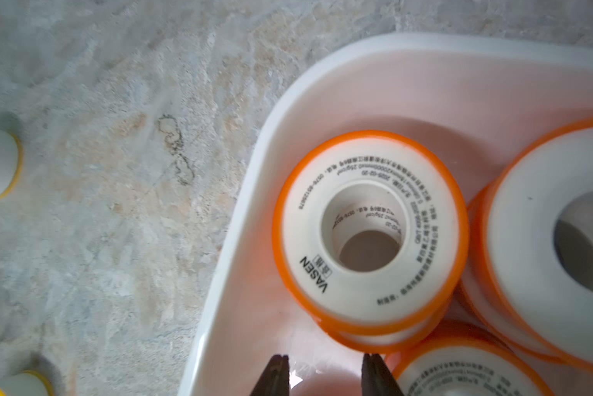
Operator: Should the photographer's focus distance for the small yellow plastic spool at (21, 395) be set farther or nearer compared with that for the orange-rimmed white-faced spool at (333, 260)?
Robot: Farther
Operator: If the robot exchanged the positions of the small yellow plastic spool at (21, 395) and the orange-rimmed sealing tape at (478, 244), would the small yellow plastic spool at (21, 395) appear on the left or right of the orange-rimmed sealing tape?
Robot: Right
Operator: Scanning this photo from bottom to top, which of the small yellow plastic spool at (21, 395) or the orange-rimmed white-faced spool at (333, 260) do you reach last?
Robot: The orange-rimmed white-faced spool
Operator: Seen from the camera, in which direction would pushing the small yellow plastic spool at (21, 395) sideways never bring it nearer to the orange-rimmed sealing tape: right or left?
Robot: Left
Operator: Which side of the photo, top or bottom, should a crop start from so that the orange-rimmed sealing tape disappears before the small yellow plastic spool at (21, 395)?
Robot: Top
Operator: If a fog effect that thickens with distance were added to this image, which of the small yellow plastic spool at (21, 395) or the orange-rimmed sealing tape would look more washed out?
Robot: The small yellow plastic spool
